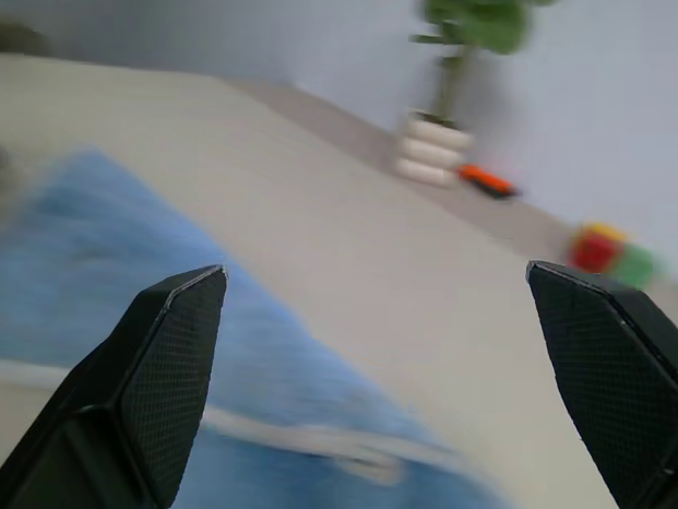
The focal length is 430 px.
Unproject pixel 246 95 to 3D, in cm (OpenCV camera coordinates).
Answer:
(-15.7, -27.0, 73.4)

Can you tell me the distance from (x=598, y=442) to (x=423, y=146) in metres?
0.536

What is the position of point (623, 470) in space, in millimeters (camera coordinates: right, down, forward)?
(45, 34, 68)

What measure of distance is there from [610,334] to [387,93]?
76.1 cm

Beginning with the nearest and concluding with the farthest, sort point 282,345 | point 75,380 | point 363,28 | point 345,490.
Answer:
point 75,380
point 345,490
point 282,345
point 363,28

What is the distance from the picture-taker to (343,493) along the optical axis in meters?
0.175

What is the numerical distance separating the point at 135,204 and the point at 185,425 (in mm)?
282

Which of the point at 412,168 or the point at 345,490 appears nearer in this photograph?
the point at 345,490

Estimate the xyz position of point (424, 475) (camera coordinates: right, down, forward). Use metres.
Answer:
(0.038, 0.098, 0.191)

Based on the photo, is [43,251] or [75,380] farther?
[43,251]

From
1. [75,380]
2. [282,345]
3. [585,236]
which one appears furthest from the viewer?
[585,236]

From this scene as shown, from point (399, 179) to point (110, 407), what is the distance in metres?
0.552

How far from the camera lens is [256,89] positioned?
788 mm

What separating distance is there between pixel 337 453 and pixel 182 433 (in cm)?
13.0

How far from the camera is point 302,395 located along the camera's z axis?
210 mm

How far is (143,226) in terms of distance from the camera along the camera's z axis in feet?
0.975

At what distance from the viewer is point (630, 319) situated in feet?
0.225

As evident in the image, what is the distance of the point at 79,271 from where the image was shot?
0.240 metres

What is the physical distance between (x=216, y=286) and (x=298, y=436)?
11.8 centimetres

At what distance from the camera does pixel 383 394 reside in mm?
234

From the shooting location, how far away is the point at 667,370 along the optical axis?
2.40 inches

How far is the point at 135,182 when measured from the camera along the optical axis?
1.144ft
